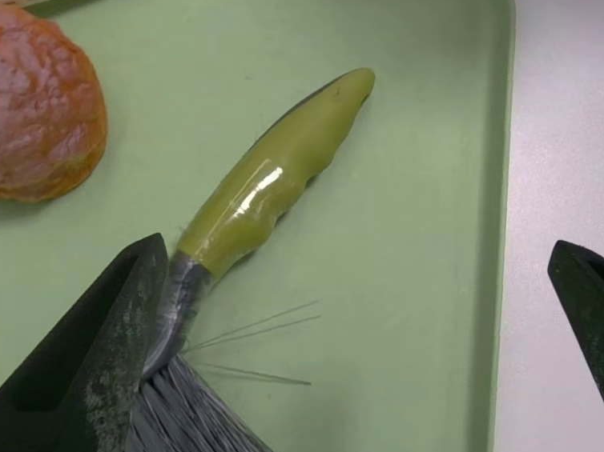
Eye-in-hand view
Let's figure out how wide the handle is.
(A) 0.005m (B) 0.026m (C) 0.008m (D) 0.015m
(B)
Along its longest axis, how long is the handle?
(A) 0.170m (B) 0.068m (C) 0.043m (D) 0.108m
(D)
How far does the handle lie from the point of view of this shot?
(A) 0.307m (B) 0.209m
(B)
